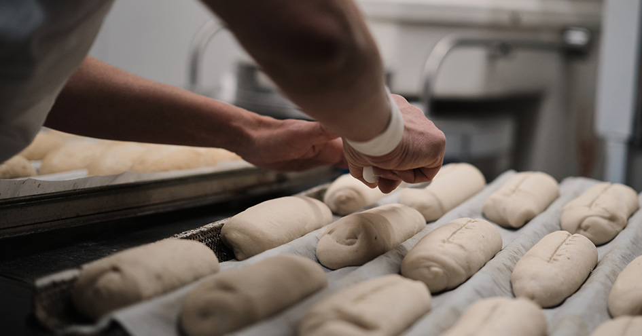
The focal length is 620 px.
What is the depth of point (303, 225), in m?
0.801
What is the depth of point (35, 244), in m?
0.758
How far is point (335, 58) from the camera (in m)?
0.535
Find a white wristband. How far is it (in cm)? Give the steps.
Location: (384, 137)
Endpoints: (366, 155), (401, 112)
Span in pixels = √((401 − 366)² + (155 − 112)²) = 55 px
Real span ≈ 5.8 cm
Distance = focal length × real span ÷ span in pixels = 620 × 5.8 ÷ 55 = 65.4 cm
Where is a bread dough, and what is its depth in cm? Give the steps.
Location: (140, 274)
Endpoints: (71, 297), (212, 252)
Span in pixels = √((212 − 71)² + (297 − 252)²) = 148 px
Real span ≈ 14.1 cm
Distance = focal length × real span ÷ span in pixels = 620 × 14.1 ÷ 148 = 59.1 cm
